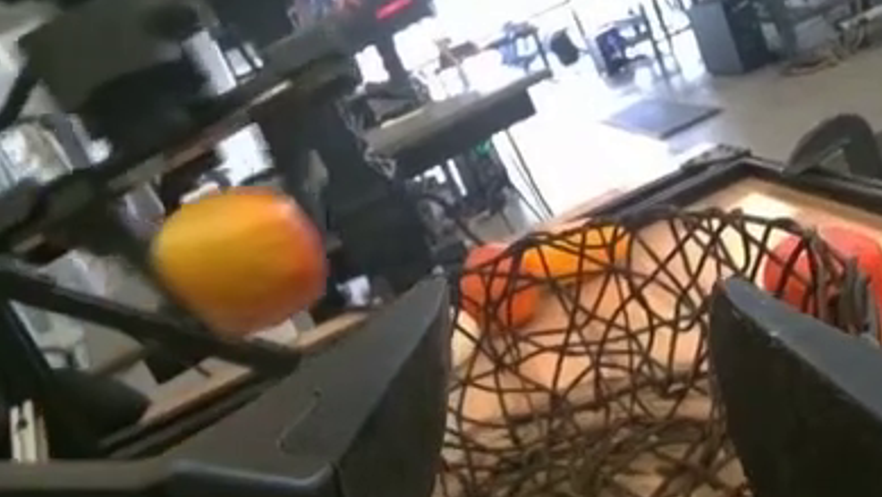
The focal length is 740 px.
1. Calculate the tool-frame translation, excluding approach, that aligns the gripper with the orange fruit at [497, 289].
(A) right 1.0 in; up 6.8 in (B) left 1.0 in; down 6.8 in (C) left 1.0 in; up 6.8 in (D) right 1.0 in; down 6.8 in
B
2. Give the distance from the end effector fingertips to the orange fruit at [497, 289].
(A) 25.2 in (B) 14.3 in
B
